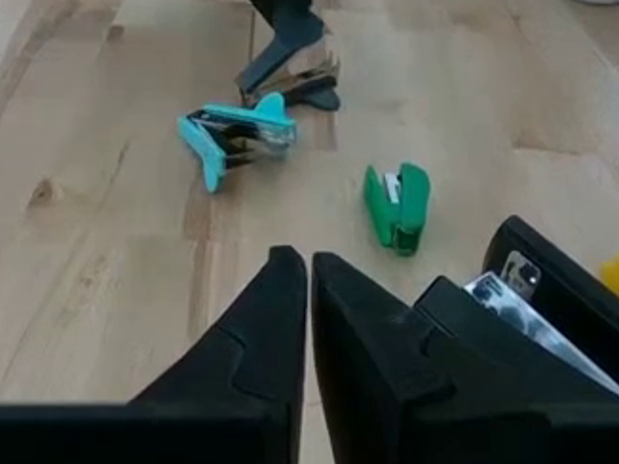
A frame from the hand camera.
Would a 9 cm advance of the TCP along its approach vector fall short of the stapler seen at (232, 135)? Yes.
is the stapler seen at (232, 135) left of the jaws Yes.
